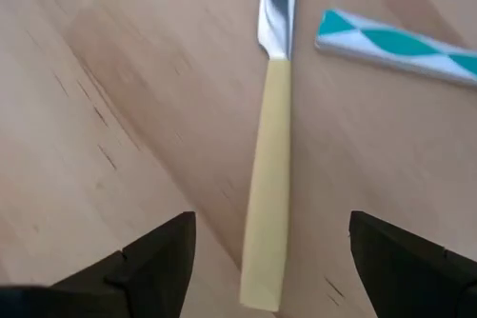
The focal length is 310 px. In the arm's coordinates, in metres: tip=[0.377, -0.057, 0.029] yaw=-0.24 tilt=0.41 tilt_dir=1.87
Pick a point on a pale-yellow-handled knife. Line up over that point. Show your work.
Pale-yellow-handled knife: at (267, 190)
Where the gripper would land: (284, 215)
Offset right in the image: about -0.008 m
Offset up in the image: about 0.011 m
Image right, in the arm's axes = (cos(yaw), sin(yaw)) = (cos(-0.24), sin(-0.24)) = (0.971, -0.238)
Image up, in the arm's axes = (-sin(yaw), cos(yaw)) = (0.238, 0.971)
Move = offset right * image right + offset up * image up = -0.008 * (0.971, -0.238) + 0.011 * (0.238, 0.971) = (-0.005, 0.013) m
New position = tip + move = (0.377, -0.057) + (-0.005, 0.013) = (0.372, -0.044) m
Distance to move = sqrt((-0.005)^2 + 0.013^2) = 0.014 m
Lined up already (within 0.02 m)? 0.014 < 0.02, so yes
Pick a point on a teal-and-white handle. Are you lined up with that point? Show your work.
Teal-and-white handle: at (434, 57)
Where the gripper would land: (284, 215)
Offset right in the image: about 0.061 m
Offset up in the image: about 0.065 m
Image right, in the arm's axes = (cos(yaw), sin(yaw)) = (cos(-0.24), sin(-0.24)) = (0.971, -0.238)
Image up, in the arm's axes = (-sin(yaw), cos(yaw)) = (0.238, 0.971)
Move = offset right * image right + offset up * image up = 0.061 * (0.971, -0.238) + 0.065 * (0.238, 0.971) = (0.075, 0.049) m
New position = tip + move = (0.377, -0.057) + (0.075, 0.049) = (0.452, -0.008) m
Distance to move = sqrt(0.075^2 + 0.049^2) = 0.090 m
Lined up (within 0.02 m)? 0.090 >= 0.02, so no
